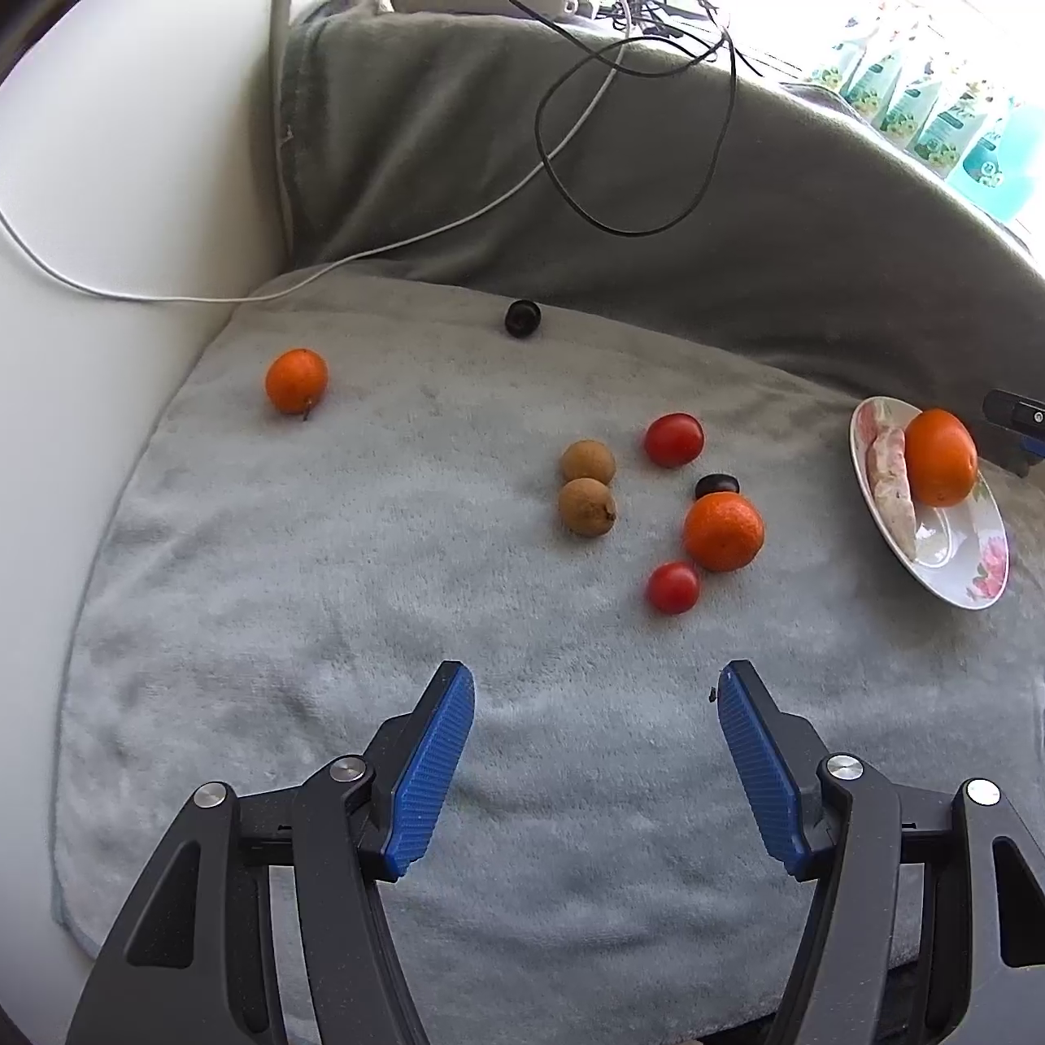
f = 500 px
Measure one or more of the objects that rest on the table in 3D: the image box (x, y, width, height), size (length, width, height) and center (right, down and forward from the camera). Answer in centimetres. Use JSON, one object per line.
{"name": "red cherry tomato", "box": [646, 561, 54, 55], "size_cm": [2.3, 2.2, 1.6], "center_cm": [7.1, 3.3, 23.1]}
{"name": "brown longan fruit", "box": [558, 477, 59, 60], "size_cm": [2.4, 2.4, 1.8], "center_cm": [3.1, -0.6, 24.6]}
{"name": "brown longan fruit", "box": [560, 439, 56, 46], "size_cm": [2.7, 1.9, 1.6], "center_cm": [3.4, -3.1, 26.1]}
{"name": "red cherry tomato", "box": [643, 413, 62, 55], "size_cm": [3.0, 2.2, 2.5], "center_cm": [8.2, -4.5, 27.0]}

